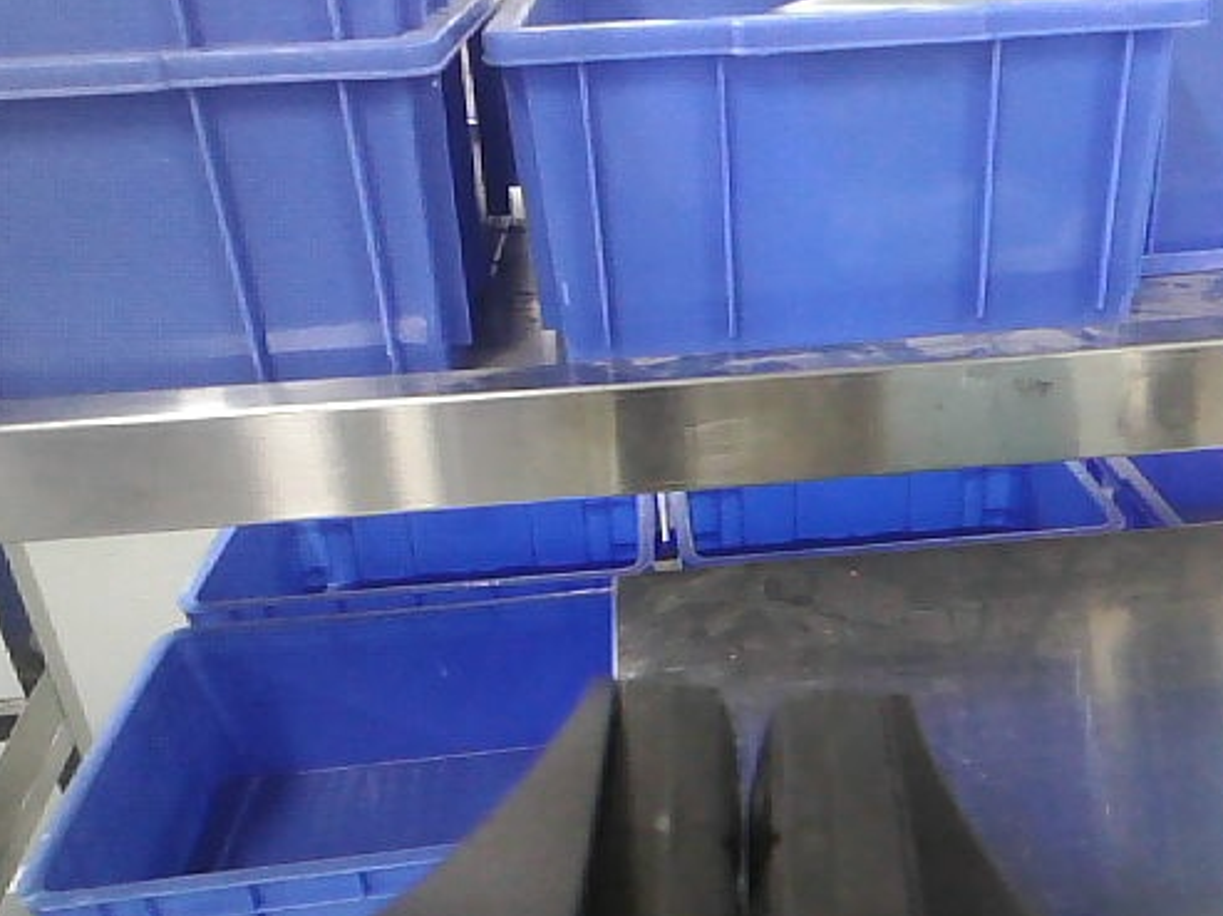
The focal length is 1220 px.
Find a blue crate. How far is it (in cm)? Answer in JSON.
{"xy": [284, 773], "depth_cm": 116.3}
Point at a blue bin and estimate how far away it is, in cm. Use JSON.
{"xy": [1023, 500], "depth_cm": 129.1}
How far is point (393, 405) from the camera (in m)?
0.577
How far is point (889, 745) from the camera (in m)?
0.102
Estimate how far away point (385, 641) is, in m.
1.117
